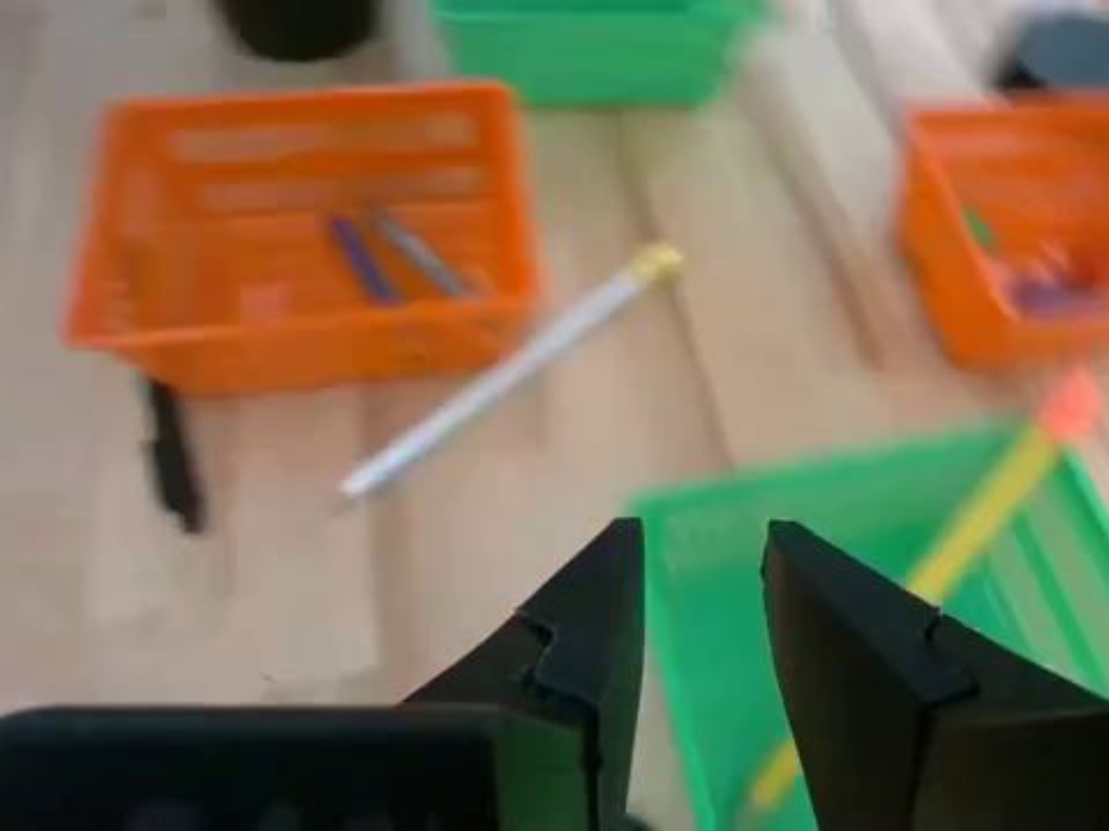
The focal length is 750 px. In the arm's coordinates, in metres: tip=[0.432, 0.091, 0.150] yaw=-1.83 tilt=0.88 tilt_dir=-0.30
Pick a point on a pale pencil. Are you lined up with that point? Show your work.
Pale pencil: at (514, 368)
Spot straight below the gripper: (651, 713)
Offset right in the image ~ -0.057 m
Offset up in the image ~ 0.129 m
Image right, in the arm's axes = (cos(yaw), sin(yaw)) = (cos(-1.83), sin(-1.83)) = (-0.256, -0.967)
Image up, in the arm's axes = (-sin(yaw), cos(yaw)) = (0.967, -0.256)
Move = offset right * image right + offset up * image up = -0.057 * (-0.256, -0.967) + 0.129 * (0.967, -0.256) = (0.139, 0.022) m
Goal = tip + move = (0.432, 0.091) + (0.139, 0.022) = (0.571, 0.113) m
Distance to move = sqrt(0.139**2 + 0.022**2) = 0.141 m
Lined up (within 0.02 m)? 0.141 >= 0.02, so no
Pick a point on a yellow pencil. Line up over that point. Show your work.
Yellow pencil: at (983, 529)
Spot straight below the gripper: (651, 713)
Offset right in the image ~ 0.102 m
Offset up in the image ~ 0.049 m
Image right, in the arm's axes = (cos(yaw), sin(yaw)) = (cos(-1.83), sin(-1.83)) = (-0.256, -0.967)
Image up, in the arm's axes = (-sin(yaw), cos(yaw)) = (0.967, -0.256)
Move = offset right * image right + offset up * image up = 0.102 * (-0.256, -0.967) + 0.049 * (0.967, -0.256) = (0.021, -0.111) m
Goal = tip + move = (0.432, 0.091) + (0.021, -0.111) = (0.453, -0.020) m
Distance to move = sqrt(0.021**2 + (-0.111)**2) = 0.113 m
Lined up already (within 0.02 m)? 0.113 >= 0.02, so no
